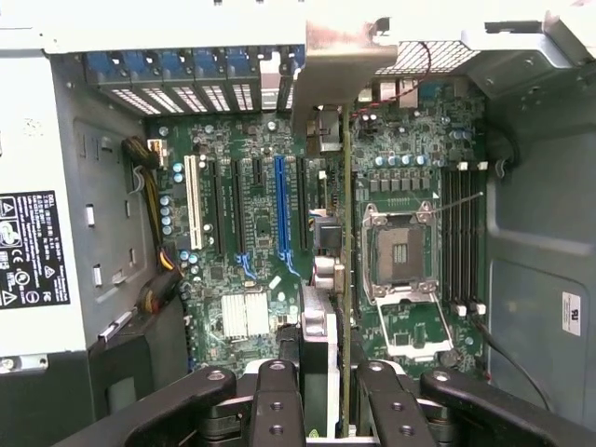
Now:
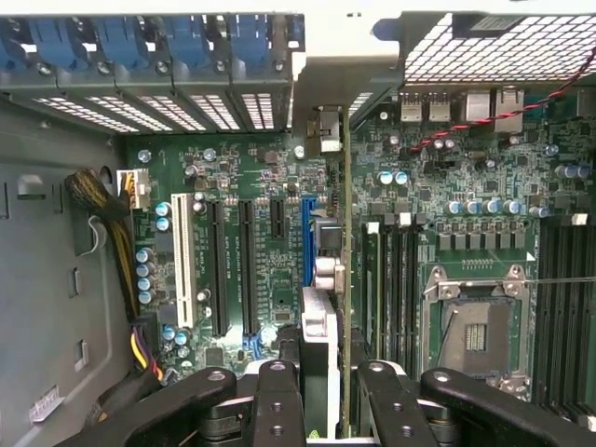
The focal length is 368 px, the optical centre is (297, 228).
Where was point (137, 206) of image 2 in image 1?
[161, 164]
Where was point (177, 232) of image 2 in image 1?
[189, 183]
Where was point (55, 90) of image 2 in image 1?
[127, 84]
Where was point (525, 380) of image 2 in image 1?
[436, 282]
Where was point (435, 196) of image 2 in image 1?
[367, 154]
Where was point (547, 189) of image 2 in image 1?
[444, 147]
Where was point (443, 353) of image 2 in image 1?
[378, 265]
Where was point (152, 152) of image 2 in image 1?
[168, 128]
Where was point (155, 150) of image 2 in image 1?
[170, 127]
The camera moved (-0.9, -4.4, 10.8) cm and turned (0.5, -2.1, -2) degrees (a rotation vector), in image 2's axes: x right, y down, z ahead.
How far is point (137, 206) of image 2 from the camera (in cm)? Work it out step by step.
Match in image 1: (161, 164)
Lens distortion: small
Without the rotation = (161, 164) rotated by (-0.5, 2.1, 2) degrees = (179, 164)
Disparity in x = 179 − 137 = 42 px
Pixels from centre = 179 − 297 = -118 px
Depth = (focal length × move right − pixels from centre × move ahead) ÷ disparity = (368 × (-0.9) − (-118) × 10.8) ÷ 42 = (-331.2 − (-1274.4)) ÷ 42 = 943.2 ÷ 42 = 22.5 cm
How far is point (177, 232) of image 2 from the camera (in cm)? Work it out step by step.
Match in image 1: (189, 183)
Lens distortion: small
Without the rotation = (189, 183) rotated by (-0.5, 2.1, 2) degrees = (205, 183)
Disparity in y = 183 − 232 = -49 px
Pixels from centre = 183 − 228 = -45 px
Depth = (focal length × move down − pixels from centre × move ahead) ÷ disparity = (368 × (-4.4) − (-45) × 10.8) ÷ (-49) = (-1619.2 − (-486)) ÷ (-49) = -1133.2 ÷ (-49) = 23.1 cm
